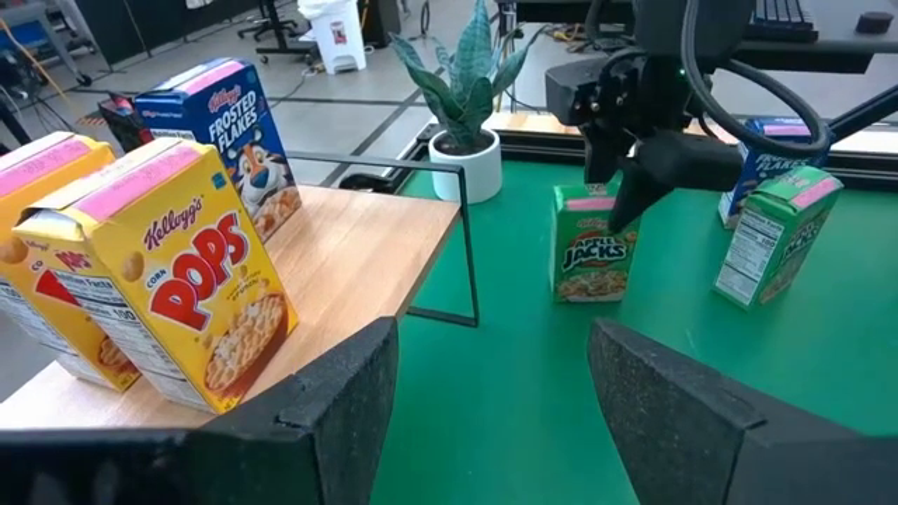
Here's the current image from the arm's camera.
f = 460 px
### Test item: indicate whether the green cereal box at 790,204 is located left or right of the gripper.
right

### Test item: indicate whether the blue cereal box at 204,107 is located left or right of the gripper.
left

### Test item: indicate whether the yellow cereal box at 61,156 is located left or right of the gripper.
left

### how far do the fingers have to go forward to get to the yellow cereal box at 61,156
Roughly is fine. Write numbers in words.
twelve centimetres

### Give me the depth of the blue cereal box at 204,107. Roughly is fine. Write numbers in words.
twenty-nine centimetres

